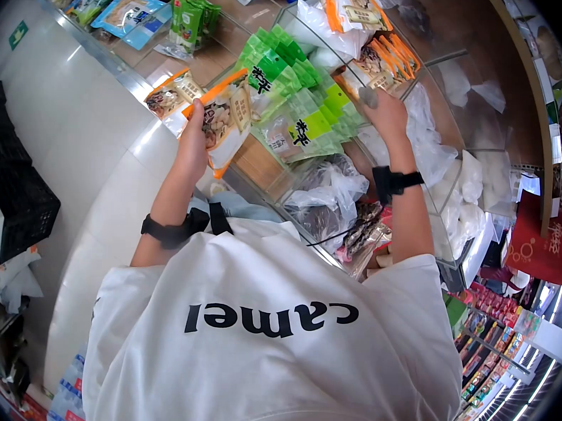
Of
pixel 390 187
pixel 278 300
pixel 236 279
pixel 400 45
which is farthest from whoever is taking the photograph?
pixel 400 45

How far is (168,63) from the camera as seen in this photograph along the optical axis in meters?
0.48

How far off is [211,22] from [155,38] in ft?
0.66

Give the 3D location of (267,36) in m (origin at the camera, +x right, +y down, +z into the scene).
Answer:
(-0.022, -0.346, 0.334)

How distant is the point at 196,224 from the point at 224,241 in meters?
0.06

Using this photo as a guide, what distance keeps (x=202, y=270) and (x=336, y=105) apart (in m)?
0.41

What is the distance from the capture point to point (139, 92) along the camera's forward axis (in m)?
0.46

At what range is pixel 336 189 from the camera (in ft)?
1.85

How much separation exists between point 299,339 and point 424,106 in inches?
26.52

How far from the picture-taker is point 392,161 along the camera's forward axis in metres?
0.32

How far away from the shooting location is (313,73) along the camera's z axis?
0.37 m

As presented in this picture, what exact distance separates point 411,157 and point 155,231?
40.9cm

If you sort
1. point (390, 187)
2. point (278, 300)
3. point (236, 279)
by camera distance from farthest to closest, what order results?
point (390, 187) > point (236, 279) > point (278, 300)

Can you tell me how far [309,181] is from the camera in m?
0.55

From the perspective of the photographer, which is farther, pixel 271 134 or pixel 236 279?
pixel 271 134

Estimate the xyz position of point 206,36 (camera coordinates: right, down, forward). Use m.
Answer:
(-0.212, -0.519, 0.467)

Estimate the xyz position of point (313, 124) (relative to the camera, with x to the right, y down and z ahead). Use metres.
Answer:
(0.070, -0.181, 0.432)

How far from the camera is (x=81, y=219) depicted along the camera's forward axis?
88.7 centimetres

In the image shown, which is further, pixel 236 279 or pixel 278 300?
pixel 236 279

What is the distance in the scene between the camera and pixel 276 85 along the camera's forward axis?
416 millimetres

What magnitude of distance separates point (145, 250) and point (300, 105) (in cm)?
39.0

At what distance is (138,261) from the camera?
263 mm
